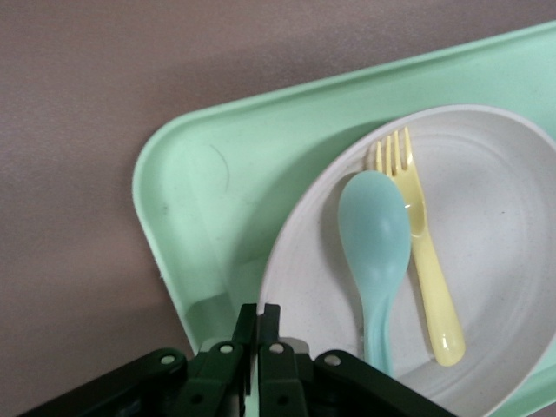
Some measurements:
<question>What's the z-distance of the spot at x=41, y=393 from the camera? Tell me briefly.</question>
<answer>0.163 meters, roughly.</answer>
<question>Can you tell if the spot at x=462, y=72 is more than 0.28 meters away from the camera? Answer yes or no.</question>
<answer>No</answer>
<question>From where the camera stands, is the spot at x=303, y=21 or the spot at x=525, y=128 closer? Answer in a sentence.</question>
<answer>The spot at x=303, y=21 sits closer.</answer>
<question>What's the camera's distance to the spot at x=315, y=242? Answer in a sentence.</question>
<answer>It's roughly 0.162 meters from the lens.</answer>
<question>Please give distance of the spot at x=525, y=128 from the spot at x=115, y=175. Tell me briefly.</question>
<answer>Close to 0.203 meters.</answer>
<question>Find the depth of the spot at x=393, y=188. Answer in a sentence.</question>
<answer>The camera is 0.161 meters from the spot at x=393, y=188.</answer>
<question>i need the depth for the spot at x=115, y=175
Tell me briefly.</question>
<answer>Estimated at 0.146 meters.</answer>
